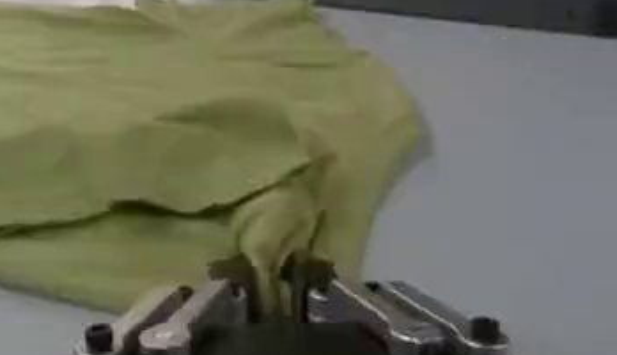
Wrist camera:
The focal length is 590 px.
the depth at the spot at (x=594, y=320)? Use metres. 0.226 metres.
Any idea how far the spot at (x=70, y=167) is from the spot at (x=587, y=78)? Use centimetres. 33.9 centimetres.
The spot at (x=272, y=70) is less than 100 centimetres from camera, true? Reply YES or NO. YES.
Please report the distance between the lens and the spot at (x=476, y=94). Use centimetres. 38.0 centimetres.
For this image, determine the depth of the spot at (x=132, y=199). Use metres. 0.261 metres.
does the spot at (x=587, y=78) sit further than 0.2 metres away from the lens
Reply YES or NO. YES.
